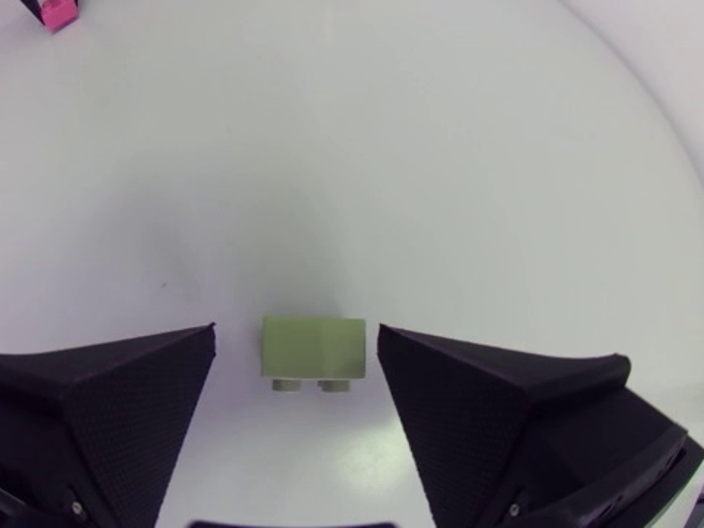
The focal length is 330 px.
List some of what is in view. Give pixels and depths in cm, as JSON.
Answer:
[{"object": "green brick", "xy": [314, 348], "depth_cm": 9.8}]

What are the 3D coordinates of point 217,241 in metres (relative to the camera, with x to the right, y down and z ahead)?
(-0.057, -0.009, 0.133)

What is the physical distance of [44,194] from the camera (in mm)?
118

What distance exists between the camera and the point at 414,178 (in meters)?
0.160

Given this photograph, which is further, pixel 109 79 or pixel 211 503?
pixel 109 79

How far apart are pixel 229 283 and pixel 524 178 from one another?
0.171 metres

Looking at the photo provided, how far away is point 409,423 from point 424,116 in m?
0.155

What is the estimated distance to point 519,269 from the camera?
159 millimetres

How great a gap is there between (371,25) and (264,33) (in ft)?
0.246

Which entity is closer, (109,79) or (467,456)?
(467,456)

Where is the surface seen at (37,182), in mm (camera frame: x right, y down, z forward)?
(-171, -44, 118)

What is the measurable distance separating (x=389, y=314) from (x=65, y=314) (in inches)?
5.82

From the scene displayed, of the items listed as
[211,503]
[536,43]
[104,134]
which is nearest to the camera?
[211,503]

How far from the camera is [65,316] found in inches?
4.29

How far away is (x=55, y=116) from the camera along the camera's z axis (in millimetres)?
129

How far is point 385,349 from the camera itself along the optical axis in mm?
107

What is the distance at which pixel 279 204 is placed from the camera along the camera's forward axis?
0.468ft

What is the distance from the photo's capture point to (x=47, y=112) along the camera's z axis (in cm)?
12.8
